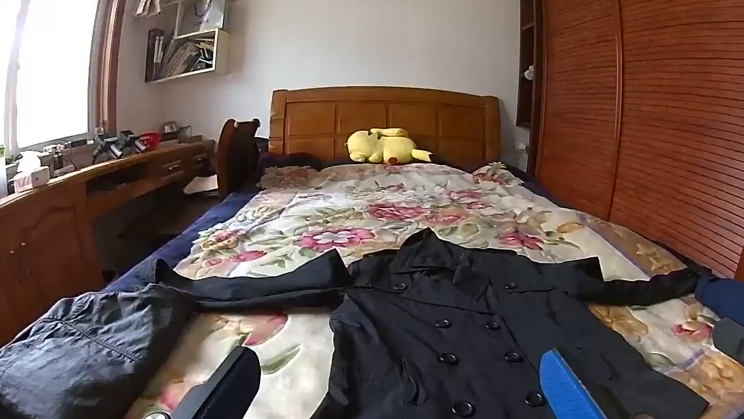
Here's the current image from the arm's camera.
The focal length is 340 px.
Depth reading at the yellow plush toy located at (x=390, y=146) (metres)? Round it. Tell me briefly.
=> That's 1.77 m.
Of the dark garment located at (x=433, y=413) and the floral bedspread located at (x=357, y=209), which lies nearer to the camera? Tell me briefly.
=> The dark garment is nearer.
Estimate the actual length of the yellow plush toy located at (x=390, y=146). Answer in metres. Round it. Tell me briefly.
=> Approximately 0.38 m.
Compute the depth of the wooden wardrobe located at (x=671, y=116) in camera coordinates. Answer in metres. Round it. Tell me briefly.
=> Estimated at 0.75 m.
